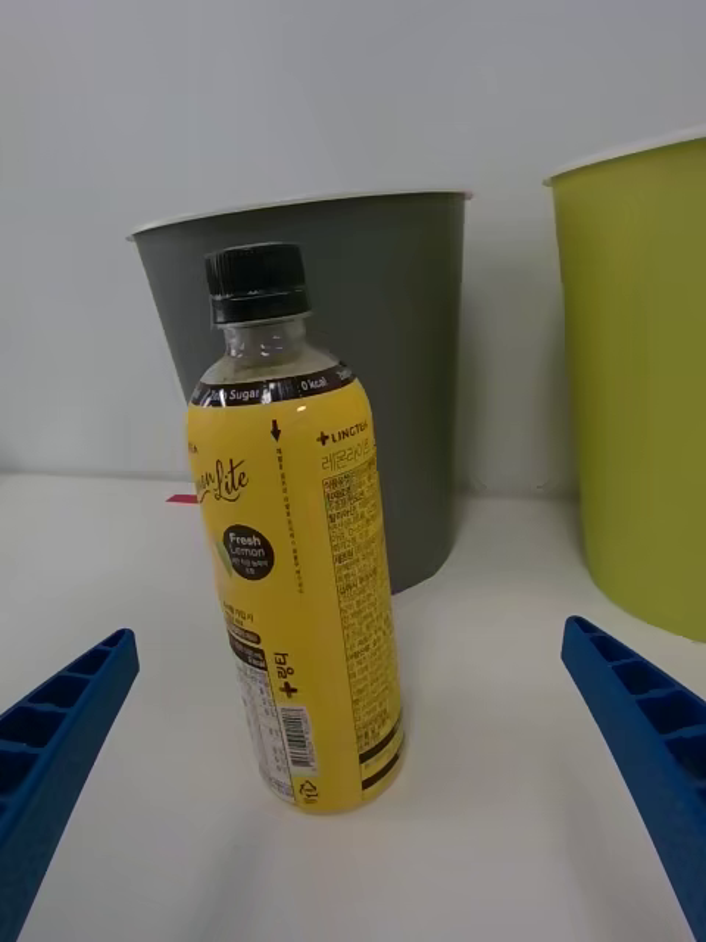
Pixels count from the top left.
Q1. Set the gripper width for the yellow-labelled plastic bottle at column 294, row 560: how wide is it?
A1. Around 5.9 cm

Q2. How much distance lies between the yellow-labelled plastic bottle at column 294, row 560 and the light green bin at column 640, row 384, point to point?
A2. Around 18.2 cm

